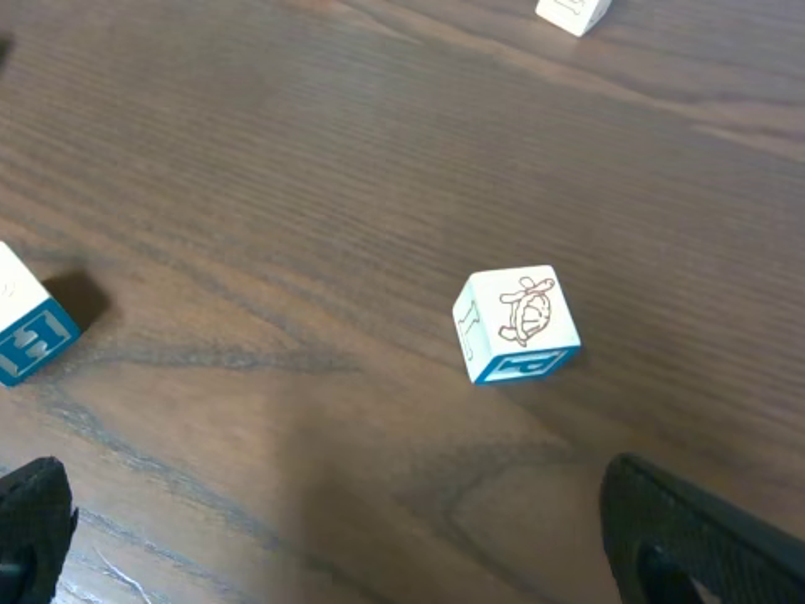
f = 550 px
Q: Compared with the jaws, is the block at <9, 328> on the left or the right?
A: Should be left.
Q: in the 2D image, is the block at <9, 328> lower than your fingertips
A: No.
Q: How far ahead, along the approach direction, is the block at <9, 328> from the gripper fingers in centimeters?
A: Roughly 7.6 cm ahead of the tips.
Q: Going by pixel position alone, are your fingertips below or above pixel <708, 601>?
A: The fingertips appear above pixel <708, 601> in the frame.
